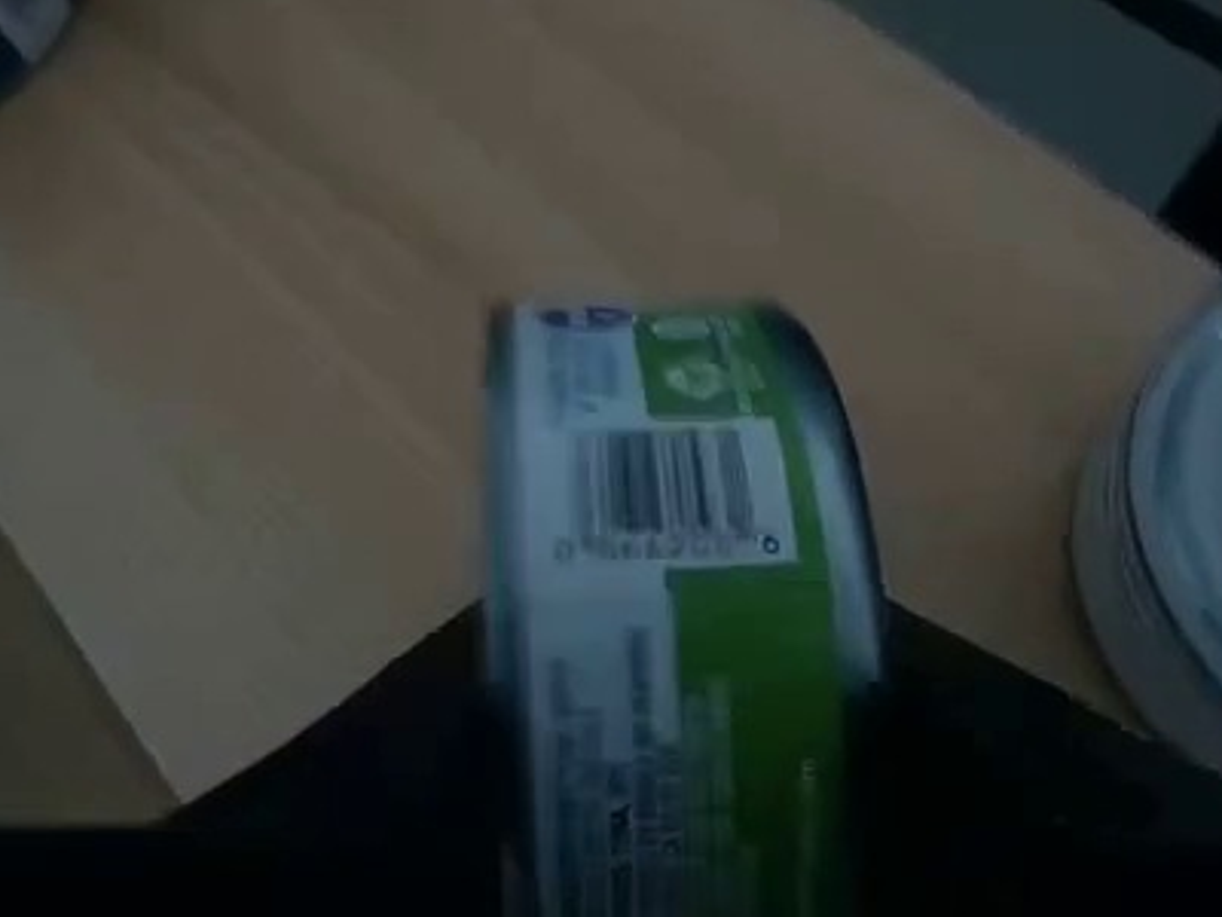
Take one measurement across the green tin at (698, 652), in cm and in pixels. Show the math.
Physical span: about 3.1 cm
Opposite edges: (487, 652), (881, 652)
Span in the image = 881 - 487 = 394 px
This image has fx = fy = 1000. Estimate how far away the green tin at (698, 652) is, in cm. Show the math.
Distance = focal length * physical span / span in the image = 1000 * 3.1 / 394 = 7.9 cm
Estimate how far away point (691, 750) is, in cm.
7.5
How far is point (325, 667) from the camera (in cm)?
17.1
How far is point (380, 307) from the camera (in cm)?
19.6
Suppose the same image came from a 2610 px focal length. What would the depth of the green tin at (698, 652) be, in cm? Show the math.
Distance = focal length * physical span / span in the image = 2610 * 3.1 / 394 = 20.5 cm
